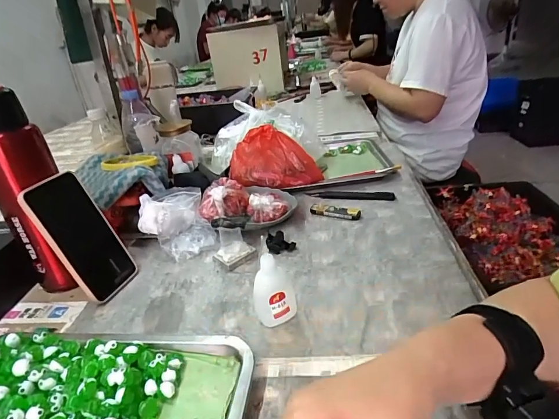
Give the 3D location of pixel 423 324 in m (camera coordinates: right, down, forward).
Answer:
(0.145, 0.116, 0.375)

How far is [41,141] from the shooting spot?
45.6cm

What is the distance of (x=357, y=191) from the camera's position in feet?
2.093

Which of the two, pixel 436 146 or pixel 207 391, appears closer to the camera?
pixel 207 391

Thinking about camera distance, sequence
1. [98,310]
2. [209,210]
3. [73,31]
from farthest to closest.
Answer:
[73,31]
[209,210]
[98,310]

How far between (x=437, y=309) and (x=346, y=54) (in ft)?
6.418

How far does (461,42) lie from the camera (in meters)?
0.941

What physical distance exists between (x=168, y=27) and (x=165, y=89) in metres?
1.647

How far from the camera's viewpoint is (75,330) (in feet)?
1.399

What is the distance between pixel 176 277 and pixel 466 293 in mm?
351

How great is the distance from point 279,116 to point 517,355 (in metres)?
0.599

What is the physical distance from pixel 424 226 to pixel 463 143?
2.260ft

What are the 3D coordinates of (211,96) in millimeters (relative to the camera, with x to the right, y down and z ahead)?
(-229, -377, 1233)

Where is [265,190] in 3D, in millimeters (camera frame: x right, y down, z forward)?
(-24, -34, 641)

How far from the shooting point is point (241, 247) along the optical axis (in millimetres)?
526

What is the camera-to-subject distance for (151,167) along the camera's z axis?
625 mm

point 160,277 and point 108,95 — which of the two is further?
point 108,95

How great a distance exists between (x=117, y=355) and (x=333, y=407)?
0.246 metres

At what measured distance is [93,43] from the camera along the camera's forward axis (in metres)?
0.771

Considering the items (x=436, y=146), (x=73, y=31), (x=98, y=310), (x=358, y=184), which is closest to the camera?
(x=98, y=310)

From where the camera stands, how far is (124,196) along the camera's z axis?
585 millimetres

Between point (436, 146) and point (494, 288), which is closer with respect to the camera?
point (494, 288)

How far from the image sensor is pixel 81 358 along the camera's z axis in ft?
1.149
